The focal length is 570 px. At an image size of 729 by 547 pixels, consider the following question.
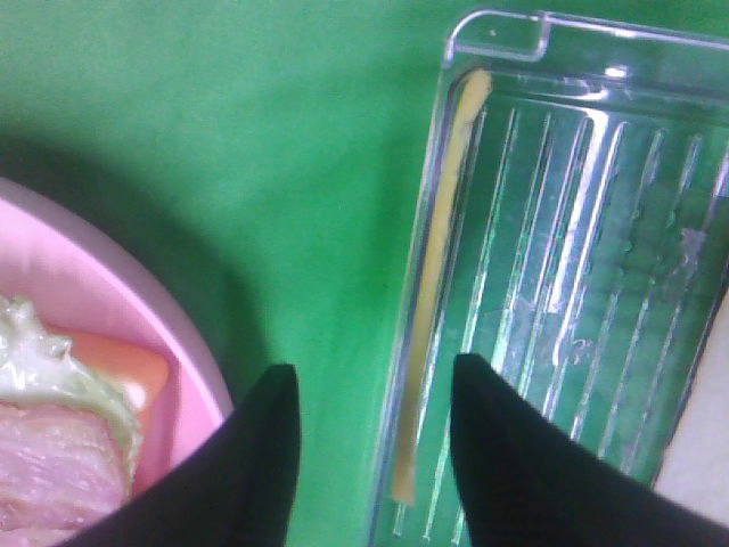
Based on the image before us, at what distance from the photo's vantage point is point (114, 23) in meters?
0.17

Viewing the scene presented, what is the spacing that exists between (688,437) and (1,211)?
21.8 centimetres

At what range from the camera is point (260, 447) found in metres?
0.09

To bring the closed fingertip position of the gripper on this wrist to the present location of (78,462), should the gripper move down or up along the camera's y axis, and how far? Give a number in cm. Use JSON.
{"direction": "down", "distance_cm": 3.4}

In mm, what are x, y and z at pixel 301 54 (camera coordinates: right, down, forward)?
(-19, -60, 173)

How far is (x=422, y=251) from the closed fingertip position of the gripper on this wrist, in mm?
76

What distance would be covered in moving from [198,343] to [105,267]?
0.115 feet

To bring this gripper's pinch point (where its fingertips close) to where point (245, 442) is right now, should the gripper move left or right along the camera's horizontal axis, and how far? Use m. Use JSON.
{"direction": "left", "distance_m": 0.018}

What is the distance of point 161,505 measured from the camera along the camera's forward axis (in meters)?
0.07

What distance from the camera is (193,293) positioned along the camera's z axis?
7.62 inches

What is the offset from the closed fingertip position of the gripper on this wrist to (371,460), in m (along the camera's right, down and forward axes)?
(0.003, 0.045, 0.090)

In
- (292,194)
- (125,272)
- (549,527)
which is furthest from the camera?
(292,194)

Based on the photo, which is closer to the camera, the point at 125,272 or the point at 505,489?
the point at 505,489

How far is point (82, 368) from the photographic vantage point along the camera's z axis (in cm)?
17.3

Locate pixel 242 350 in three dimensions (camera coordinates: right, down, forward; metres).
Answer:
(-0.043, 0.034, 0.199)

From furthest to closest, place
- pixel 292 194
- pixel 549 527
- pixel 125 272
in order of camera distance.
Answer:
pixel 292 194 > pixel 125 272 > pixel 549 527

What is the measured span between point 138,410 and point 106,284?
0.04 metres

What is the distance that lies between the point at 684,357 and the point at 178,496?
0.18 metres

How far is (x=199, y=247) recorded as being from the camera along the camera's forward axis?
18.9 cm

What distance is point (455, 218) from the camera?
185 millimetres

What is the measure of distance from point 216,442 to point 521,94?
0.449ft

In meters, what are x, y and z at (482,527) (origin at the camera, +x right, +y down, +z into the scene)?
(0.020, 0.046, 0.097)

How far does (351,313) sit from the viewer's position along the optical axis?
0.639 ft

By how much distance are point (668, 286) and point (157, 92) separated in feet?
0.57

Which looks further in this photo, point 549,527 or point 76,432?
point 76,432

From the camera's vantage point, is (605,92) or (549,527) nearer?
(549,527)

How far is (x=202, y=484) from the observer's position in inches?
2.93
